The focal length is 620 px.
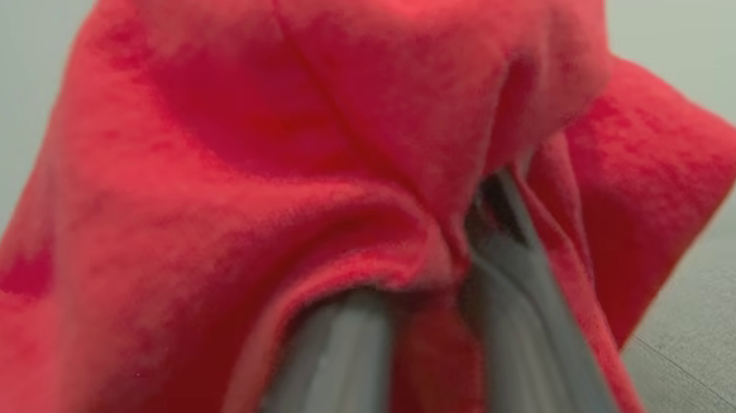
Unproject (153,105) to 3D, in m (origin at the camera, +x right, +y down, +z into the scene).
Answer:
(-0.027, -0.013, 0.081)

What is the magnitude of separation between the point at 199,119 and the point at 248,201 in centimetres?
1.4

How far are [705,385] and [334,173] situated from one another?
55.6cm

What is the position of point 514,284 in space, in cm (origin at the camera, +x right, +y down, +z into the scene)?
(1.8, 1.0, 7.7)

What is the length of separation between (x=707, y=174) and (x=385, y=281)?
0.061 metres

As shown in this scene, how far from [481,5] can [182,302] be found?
0.050m

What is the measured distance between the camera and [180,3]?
0.262ft

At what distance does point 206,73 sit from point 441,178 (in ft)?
0.107

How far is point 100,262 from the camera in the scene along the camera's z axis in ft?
0.254

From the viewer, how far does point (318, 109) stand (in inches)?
3.01

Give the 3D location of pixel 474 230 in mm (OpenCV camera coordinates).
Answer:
(15, 3, 85)

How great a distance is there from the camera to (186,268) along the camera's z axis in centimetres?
7.5

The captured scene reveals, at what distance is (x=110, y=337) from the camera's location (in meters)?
0.077

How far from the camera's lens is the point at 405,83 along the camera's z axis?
0.071 meters

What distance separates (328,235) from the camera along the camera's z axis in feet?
0.245

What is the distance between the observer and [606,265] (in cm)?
10.6

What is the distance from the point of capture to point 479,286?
7.9 centimetres

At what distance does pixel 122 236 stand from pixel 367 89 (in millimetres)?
34
